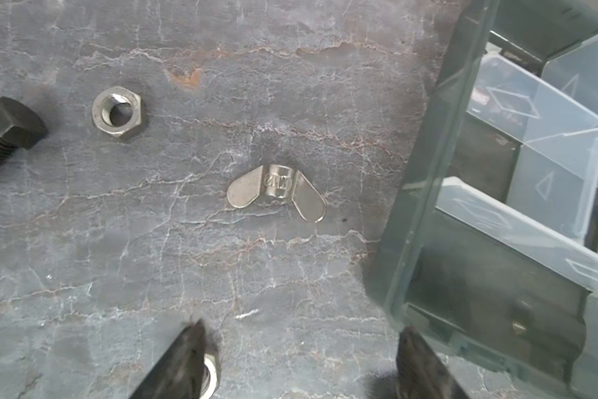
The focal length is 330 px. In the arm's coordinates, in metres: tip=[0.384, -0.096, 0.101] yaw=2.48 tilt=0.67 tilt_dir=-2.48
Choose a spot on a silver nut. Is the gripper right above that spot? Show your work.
Silver nut: at (119, 116)
Spot straight below the gripper: (264, 280)
Gap right in the image ≈ -0.082 m
Gap up in the image ≈ 0.084 m
Image right, in the arm's axes = (cos(yaw), sin(yaw)) = (cos(2.48), sin(2.48)) = (-0.789, 0.614)
Image up, in the arm's axes = (-sin(yaw), cos(yaw)) = (-0.614, -0.789)
Move = gap right × image right + gap up × image up = -0.082 × (-0.789, 0.614) + 0.084 × (-0.614, -0.789) = (0.013, -0.117) m
Target = tip + move = (0.384, -0.096) + (0.013, -0.117) = (0.397, -0.213) m
Length of the move = √(0.013² + (-0.117)²) = 0.118 m
Lined up (within 0.02 m)? 0.118 ≥ 0.02, so no
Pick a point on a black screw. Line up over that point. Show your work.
Black screw: at (13, 128)
Spot straight below the gripper: (264, 280)
Gap right in the image ≈ -0.121 m
Gap up in the image ≈ 0.072 m
Image right, in the arm's axes = (cos(yaw), sin(yaw)) = (cos(2.48), sin(2.48)) = (-0.789, 0.614)
Image up, in the arm's axes = (-sin(yaw), cos(yaw)) = (-0.614, -0.789)
Move = gap right × image right + gap up × image up = -0.121 × (-0.789, 0.614) + 0.072 × (-0.614, -0.789) = (0.051, -0.131) m
Target = tip + move = (0.384, -0.096) + (0.051, -0.131) = (0.435, -0.227) m
Length of the move = √(0.051² + (-0.131)²) = 0.141 m
Already lined up (within 0.02 m)? 0.141 ≥ 0.02, so no
